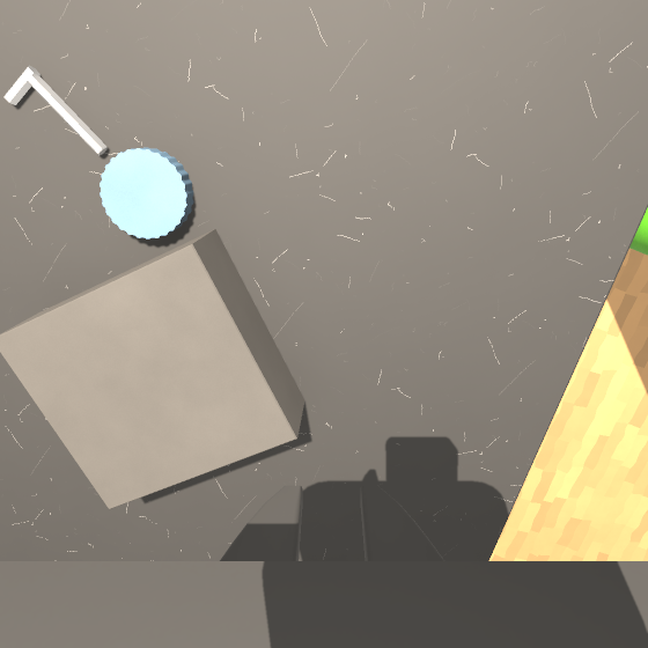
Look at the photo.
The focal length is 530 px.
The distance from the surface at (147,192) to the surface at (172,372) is 11.3cm.
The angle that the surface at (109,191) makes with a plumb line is 90 deg.
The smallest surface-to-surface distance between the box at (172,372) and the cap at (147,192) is 1.0cm.
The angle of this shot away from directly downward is 20 deg.
